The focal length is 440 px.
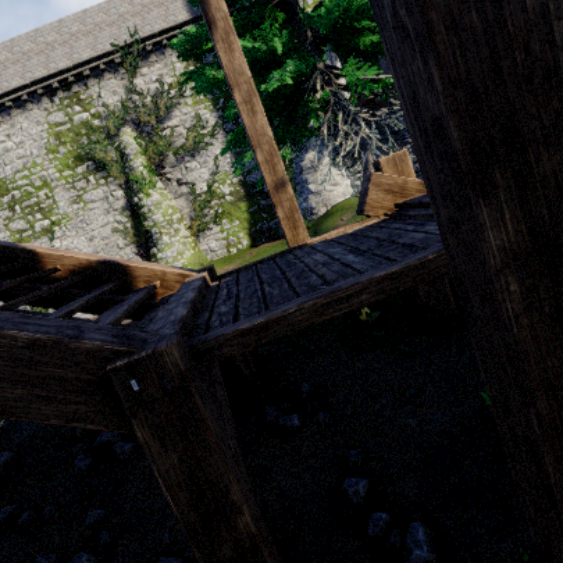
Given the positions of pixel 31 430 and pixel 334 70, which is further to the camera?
pixel 334 70

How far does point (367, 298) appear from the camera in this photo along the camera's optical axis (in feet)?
8.91

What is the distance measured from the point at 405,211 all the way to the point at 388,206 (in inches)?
23.9

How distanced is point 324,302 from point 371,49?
814cm

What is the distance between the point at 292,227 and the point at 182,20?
2484cm

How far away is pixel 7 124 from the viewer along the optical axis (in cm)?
2653

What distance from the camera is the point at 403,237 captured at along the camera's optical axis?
3.72 metres

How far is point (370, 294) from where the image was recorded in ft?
8.91

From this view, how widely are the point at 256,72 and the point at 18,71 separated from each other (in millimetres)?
23276

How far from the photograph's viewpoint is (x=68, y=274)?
5.23m

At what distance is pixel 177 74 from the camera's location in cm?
2701

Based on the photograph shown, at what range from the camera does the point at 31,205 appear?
27.4 m

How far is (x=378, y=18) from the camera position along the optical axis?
114cm

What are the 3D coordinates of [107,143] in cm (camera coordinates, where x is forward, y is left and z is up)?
(2723, 1075, 847)

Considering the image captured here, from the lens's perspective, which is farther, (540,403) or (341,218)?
(341,218)

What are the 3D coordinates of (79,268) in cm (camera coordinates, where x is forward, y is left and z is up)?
(524, 242, 15)

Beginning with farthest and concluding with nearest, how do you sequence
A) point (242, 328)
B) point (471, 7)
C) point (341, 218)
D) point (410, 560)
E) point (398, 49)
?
point (341, 218), point (410, 560), point (242, 328), point (398, 49), point (471, 7)

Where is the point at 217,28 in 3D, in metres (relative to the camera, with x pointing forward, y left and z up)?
(6.23, 0.90, 3.51)

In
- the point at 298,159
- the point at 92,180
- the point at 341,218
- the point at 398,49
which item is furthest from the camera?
the point at 92,180

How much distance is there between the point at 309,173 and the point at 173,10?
12.5m

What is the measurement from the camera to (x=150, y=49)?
2634 centimetres

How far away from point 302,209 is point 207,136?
7.68 meters

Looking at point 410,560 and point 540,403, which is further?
point 410,560
